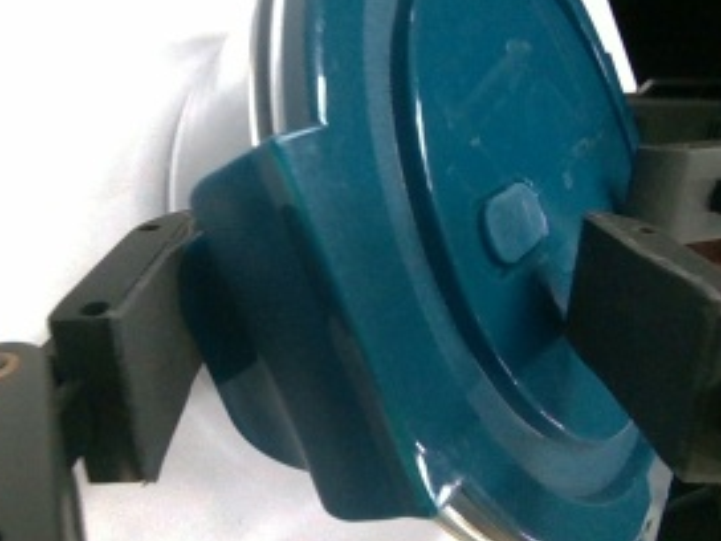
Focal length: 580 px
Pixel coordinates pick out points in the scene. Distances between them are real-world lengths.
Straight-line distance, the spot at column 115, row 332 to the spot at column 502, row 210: 6.2 cm.
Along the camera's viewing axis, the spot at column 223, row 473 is 12.7 cm out.
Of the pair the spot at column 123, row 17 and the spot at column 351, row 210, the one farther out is the spot at column 123, row 17.
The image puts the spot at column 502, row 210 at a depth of 9.6 cm.
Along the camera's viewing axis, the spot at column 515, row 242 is 9.7 cm out.
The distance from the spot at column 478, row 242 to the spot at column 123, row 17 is 10.1 cm.
